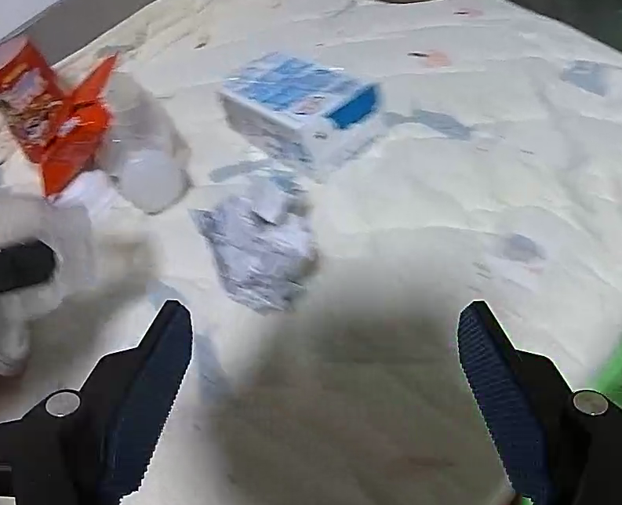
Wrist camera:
Where along the depth axis is the spot at (336, 26), counting from the camera, in m? Leave out the unit. -> 0.431
How far is the spot at (553, 275) from me, looking through this camera, in m? Leave out the unit. -> 0.219
If I drew a straight line from the spot at (142, 412) to the spot at (477, 252), how long would it be, in m? Leave out the unit. -> 0.196
Which has the lower depth value, the spot at (441, 387) or the spot at (477, 252)? -> spot at (441, 387)
How much farther away does the spot at (6, 406) sit than the spot at (142, 412), in m? Leave out the unit. -> 0.167
